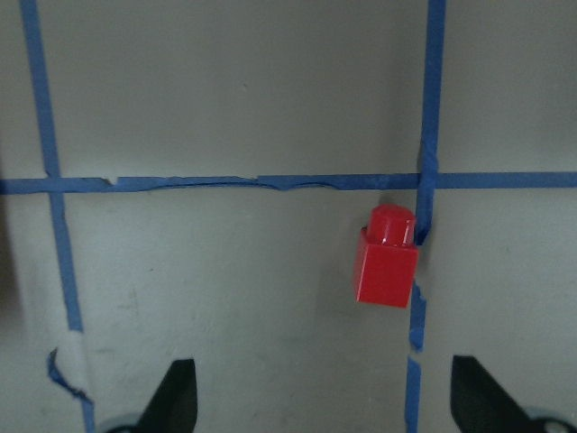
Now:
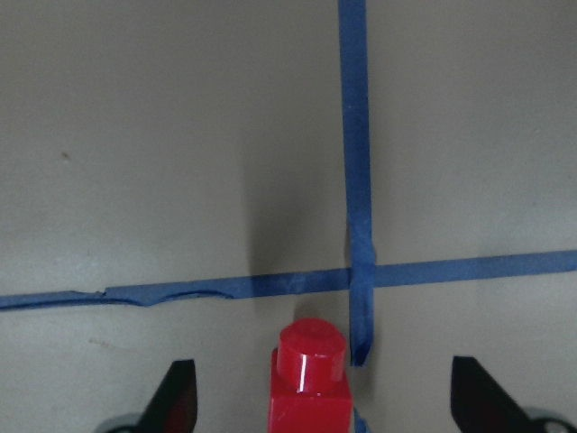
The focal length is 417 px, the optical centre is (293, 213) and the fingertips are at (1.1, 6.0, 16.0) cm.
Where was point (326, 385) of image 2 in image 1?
[401, 241]
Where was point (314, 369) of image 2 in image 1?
[394, 229]
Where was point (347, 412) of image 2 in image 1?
[414, 261]
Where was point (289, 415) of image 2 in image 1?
[377, 256]
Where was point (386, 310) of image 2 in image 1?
[441, 206]
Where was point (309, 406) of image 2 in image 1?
[390, 252]
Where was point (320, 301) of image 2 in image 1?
[397, 196]
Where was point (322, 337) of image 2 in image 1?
[400, 212]
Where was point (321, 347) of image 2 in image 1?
[400, 215]
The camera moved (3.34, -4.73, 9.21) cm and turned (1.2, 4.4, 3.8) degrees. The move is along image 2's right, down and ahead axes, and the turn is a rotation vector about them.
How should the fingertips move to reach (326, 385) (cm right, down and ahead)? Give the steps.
Match in image 1: (401, 241)
Lens distortion: small
Corrected for the turn = (401, 241) rotated by (-1.2, -4.4, -3.8) degrees = (369, 243)
Disparity in y = 243 − 385 = -142 px
Pixels from centre = 243 − 213 = 30 px
Depth = (focal length × move down − pixels from centre × move ahead) / disparity = (417 × (-4.73) − 30 × 9.21) / (-142) = (-1972.41 − 276.3) / (-142) = -2248.71 / (-142) = 15.8 cm
Right of the camera = (x − centre x) × depth / focal length = (326 − 293) × 15.8 / 417 = 1.3 cm
Down from the camera = (y − centre y) × depth / focal length = (385 − 213) × 15.8 / 417 = 6.5 cm
Offset = (right, down, depth) − fingertips = (1.3, 6.5, 15.8) − (1.1, 6.0, 16.0) = (0.2, 0.5, -0.2) cm
Between the fingers? yes
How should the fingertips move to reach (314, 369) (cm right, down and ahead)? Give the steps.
Match in image 1: (394, 229)
Lens distortion: small
Corrected for the turn = (394, 229) rotated by (-1.2, -4.4, -3.8) degrees = (362, 232)
Disparity in y = 232 − 369 = -137 px
Pixels from centre = 232 − 213 = 19 px
Depth = (focal length × move down − pixels from centre × move ahead) / disparity = (417 × (-4.73) − 19 × 9.21) / (-137) = (-1972.41 − 174.99) / (-137) = -2147.4 / (-137) = 15.7 cm
Right of the camera = (x − centre x) × depth / focal length = (314 − 293) × 15.7 / 417 = 0.8 cm
Down from the camera = (y − centre y) × depth / focal length = (369 − 213) × 15.7 / 417 = 5.9 cm
Offset = (right, down, depth) − fingertips = (0.8, 5.9, 15.7) − (1.1, 6.0, 16.0) = (-0.3, -0.1, -0.3) cm
Between the fingers? yes
